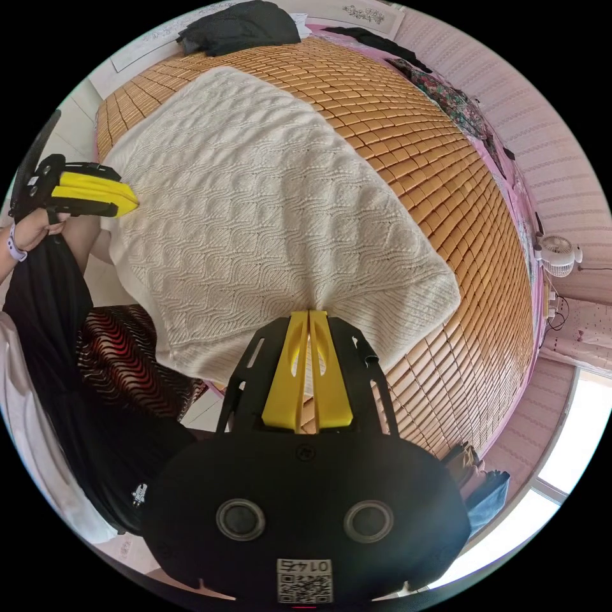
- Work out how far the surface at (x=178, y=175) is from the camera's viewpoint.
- about 14.3 cm
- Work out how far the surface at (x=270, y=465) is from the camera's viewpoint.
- about 4.0 cm
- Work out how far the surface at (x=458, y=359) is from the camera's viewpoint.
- about 24.9 cm
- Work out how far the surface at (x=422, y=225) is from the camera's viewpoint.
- about 21.9 cm
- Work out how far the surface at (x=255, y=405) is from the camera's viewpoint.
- about 6.2 cm
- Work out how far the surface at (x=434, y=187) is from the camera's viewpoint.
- about 22.3 cm
